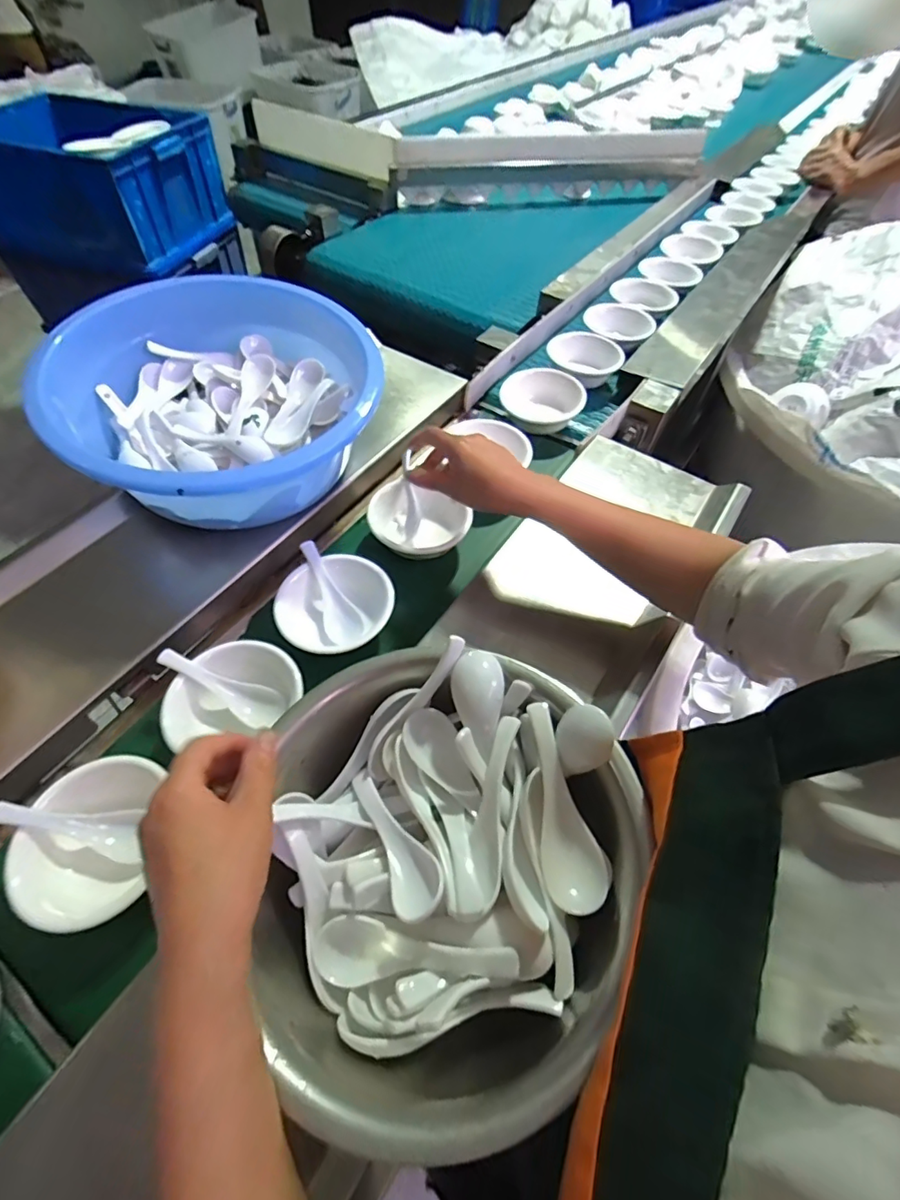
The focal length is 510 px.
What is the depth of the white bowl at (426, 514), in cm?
58.6
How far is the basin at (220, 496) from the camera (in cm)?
56.9
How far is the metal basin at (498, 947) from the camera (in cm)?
31.2
